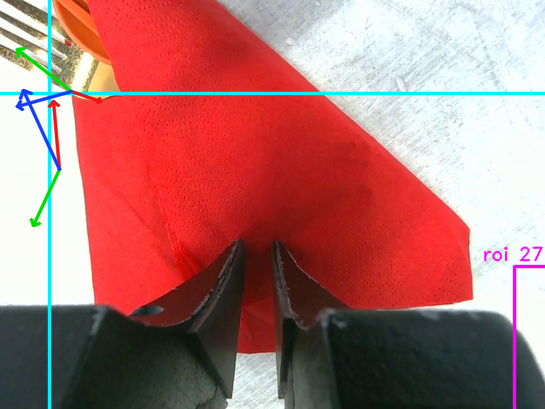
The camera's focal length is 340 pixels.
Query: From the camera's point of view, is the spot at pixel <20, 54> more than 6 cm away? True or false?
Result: true
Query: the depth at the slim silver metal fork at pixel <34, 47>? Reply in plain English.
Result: The slim silver metal fork at pixel <34, 47> sits about 13.4 cm away.
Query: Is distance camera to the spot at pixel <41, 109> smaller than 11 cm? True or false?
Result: false
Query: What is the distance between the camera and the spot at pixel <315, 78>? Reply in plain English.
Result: Maybe 14.0 cm.
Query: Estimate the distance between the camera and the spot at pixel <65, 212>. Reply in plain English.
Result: 14.9 cm, roughly.
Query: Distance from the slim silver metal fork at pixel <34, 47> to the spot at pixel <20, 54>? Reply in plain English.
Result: 0.6 cm
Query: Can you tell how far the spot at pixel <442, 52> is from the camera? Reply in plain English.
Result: The depth is 13.9 cm.
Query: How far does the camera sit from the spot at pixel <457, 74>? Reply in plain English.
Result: It's roughly 14.0 cm from the lens.
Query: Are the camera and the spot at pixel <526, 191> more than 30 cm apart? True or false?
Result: false
